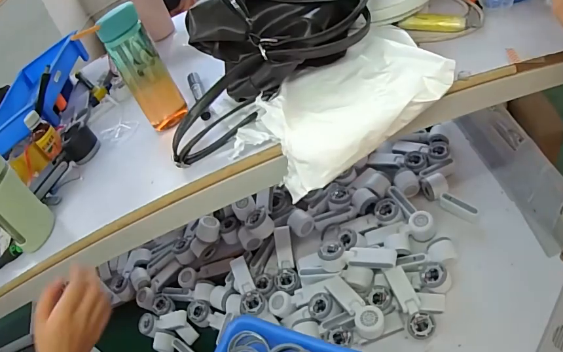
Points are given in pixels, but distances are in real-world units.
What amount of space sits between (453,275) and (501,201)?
23.6 centimetres

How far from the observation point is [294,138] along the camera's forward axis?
0.452 m

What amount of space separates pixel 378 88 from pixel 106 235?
0.395 m

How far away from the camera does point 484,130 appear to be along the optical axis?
1.037 m

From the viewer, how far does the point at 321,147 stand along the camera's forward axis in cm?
44.4

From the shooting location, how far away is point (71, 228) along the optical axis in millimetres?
534

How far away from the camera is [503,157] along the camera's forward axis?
3.061 ft

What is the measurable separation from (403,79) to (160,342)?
844 mm

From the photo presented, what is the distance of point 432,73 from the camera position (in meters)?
0.427

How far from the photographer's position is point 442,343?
713 millimetres

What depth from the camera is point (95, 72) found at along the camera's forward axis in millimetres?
882

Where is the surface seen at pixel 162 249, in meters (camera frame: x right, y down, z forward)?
(-0.352, 0.198, 1.121)

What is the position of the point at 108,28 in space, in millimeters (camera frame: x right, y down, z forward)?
(-240, -198, 481)

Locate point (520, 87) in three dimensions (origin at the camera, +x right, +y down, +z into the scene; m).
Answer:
(0.308, -0.128, 0.460)

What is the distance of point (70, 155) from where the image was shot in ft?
2.055

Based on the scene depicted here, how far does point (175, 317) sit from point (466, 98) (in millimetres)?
839
